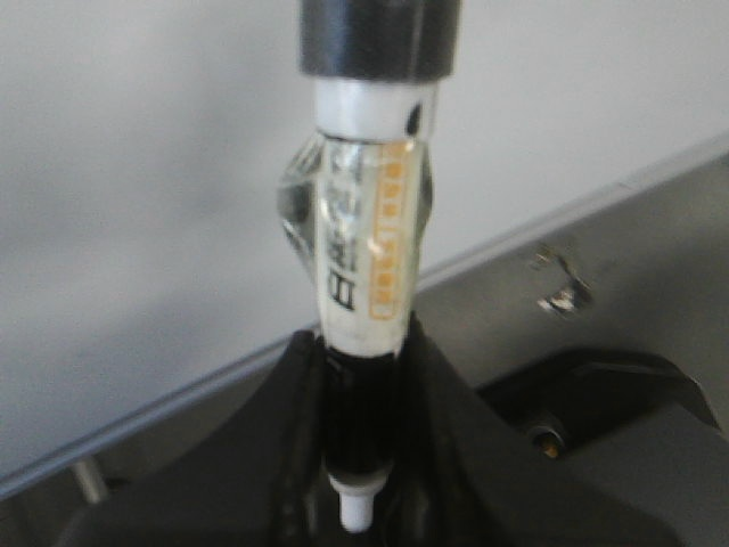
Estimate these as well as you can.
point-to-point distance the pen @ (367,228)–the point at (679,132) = 0.247 m
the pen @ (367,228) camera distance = 0.087 m
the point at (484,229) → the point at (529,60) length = 0.097 m
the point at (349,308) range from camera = 0.096 m
